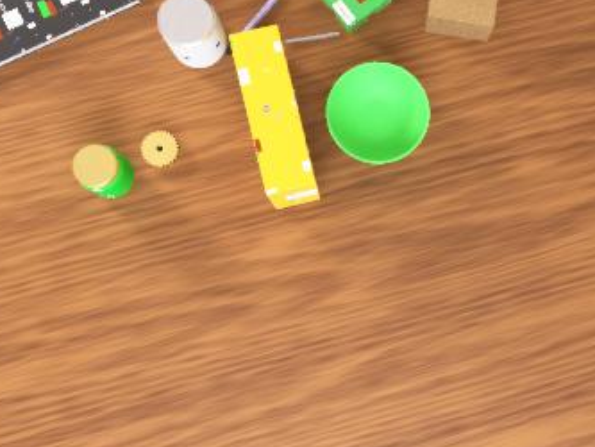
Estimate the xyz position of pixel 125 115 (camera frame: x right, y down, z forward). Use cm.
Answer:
(-22.8, -14.8, 135.9)

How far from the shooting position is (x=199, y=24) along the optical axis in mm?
1252

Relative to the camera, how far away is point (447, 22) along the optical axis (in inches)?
50.66

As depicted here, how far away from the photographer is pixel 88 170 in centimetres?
125.8

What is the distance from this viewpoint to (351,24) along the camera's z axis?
132.4cm

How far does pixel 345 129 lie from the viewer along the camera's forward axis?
1327mm

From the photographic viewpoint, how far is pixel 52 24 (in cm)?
135.8

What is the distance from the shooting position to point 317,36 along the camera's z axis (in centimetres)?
134.8

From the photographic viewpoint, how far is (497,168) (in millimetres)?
1323

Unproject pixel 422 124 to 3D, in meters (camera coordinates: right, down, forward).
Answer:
(0.168, -0.133, 1.296)

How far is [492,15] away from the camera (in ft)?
4.167
